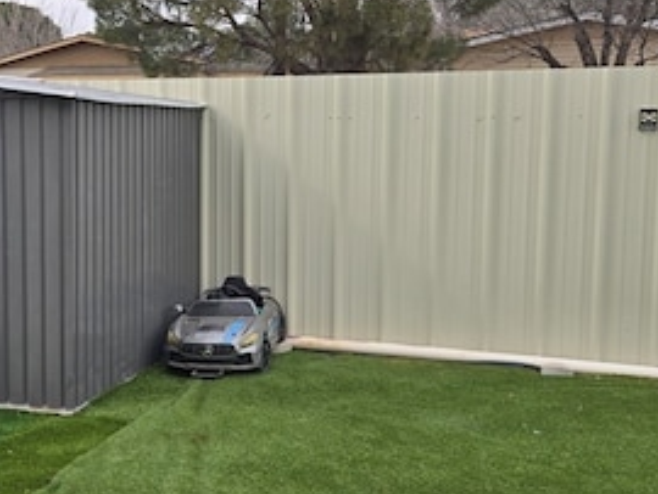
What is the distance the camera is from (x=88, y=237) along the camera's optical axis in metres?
5.53

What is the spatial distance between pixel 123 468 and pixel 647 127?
4020mm

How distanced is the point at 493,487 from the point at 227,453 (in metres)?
1.22

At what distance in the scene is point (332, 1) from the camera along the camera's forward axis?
46.0ft

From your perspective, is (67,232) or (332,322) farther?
(332,322)

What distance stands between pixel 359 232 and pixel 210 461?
279 cm

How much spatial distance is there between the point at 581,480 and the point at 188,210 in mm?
3510

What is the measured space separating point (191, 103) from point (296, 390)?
2343mm

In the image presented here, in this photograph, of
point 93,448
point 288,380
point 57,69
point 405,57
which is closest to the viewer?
point 93,448

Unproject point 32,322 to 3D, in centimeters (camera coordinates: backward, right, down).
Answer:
(-530, -167, 43)

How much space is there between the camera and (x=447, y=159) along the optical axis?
6.84 meters

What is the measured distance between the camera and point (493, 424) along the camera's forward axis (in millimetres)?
5458

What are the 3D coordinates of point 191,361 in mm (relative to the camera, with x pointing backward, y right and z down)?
(-6212, -889, 739)

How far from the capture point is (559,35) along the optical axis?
18755 mm

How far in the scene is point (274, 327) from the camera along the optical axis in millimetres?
6766

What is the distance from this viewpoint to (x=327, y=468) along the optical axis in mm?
4604

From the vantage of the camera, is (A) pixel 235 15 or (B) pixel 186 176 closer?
(B) pixel 186 176

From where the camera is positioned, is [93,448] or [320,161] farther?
[320,161]

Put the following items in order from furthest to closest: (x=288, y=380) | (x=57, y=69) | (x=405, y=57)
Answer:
(x=57, y=69)
(x=405, y=57)
(x=288, y=380)

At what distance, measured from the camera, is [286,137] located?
279 inches

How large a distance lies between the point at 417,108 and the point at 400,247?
96 cm

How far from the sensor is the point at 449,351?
6934 mm

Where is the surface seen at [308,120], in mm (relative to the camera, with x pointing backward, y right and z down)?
(-7033, -161, -910)
